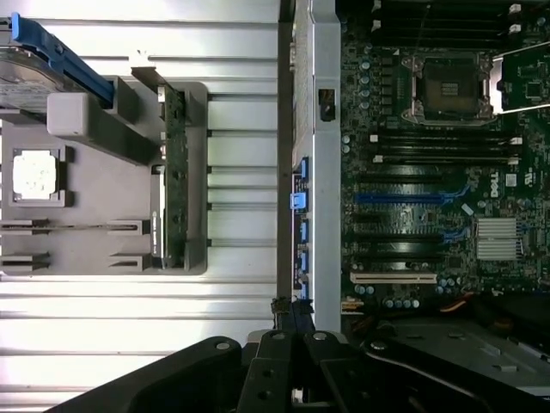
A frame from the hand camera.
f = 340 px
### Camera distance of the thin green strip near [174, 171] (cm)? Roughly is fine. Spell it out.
Thirty-one centimetres.

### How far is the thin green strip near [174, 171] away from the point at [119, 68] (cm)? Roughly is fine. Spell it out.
Sixteen centimetres.

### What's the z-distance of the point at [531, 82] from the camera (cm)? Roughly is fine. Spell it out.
Thirty-six centimetres.

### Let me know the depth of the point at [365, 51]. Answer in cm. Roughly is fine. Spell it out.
Thirty-five centimetres.

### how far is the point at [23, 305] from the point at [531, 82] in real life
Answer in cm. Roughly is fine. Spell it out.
Sixty centimetres.

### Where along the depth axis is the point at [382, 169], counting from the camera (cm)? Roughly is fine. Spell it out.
Thirty-five centimetres.

